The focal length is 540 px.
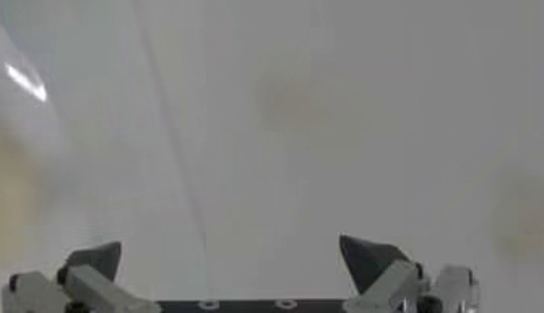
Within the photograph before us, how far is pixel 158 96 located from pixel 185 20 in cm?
8.8

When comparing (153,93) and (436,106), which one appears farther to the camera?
(153,93)

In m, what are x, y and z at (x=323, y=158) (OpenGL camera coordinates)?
(0.049, -0.001, -0.533)

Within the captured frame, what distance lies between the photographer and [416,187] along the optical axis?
0.511 m

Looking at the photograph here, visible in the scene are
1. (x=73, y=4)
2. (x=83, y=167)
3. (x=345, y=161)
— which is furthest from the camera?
(x=345, y=161)

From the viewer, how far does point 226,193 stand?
0.570 metres

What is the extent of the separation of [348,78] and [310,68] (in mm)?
37

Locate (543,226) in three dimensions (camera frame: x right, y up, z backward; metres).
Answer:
(0.227, -0.058, -0.482)

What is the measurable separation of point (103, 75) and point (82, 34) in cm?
4.3

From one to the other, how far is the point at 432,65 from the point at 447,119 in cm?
4.9

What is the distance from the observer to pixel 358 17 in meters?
0.508

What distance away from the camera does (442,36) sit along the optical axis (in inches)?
19.23

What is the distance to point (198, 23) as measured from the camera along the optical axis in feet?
1.826

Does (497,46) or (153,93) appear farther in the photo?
(153,93)

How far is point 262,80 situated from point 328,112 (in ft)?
0.246

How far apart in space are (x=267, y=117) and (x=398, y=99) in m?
0.128

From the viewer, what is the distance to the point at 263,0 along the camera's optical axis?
1.747 feet

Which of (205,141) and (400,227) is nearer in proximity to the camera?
(400,227)

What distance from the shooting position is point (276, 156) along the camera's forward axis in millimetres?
548

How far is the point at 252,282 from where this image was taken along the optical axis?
1.881 ft

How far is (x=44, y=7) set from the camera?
437 millimetres

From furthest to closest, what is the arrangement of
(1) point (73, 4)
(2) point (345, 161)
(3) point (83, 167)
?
(2) point (345, 161) > (1) point (73, 4) > (3) point (83, 167)

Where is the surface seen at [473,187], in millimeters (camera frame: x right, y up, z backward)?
(175, -26, -496)
